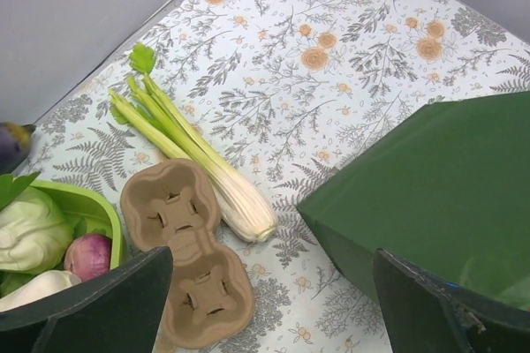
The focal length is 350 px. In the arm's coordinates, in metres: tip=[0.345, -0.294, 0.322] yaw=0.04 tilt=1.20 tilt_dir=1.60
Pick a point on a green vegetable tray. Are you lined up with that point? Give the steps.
Green vegetable tray: pixel (89, 212)
Where the gripper would land if lowered vertically: (267, 305)
Offset right in the image ≈ -0.220 m
Offset up in the image ≈ 0.106 m
Image right, in the arm's axes = (cos(yaw), sin(yaw)) = (cos(0.04), sin(0.04)) = (0.999, 0.040)
Image up, in the arm's axes = (-sin(yaw), cos(yaw)) = (-0.040, 0.999)
Move = offset right · image right + offset up · image up = -0.220 · (0.999, 0.040) + 0.106 · (-0.040, 0.999) = (-0.224, 0.097) m
Goal = tip + move = (0.345, -0.294) + (-0.224, 0.097) = (0.121, -0.197) m
Length of the move = √((-0.224)² + 0.097²) = 0.244 m
Lined up (within 0.02 m)? 0.244 ≥ 0.02, so no
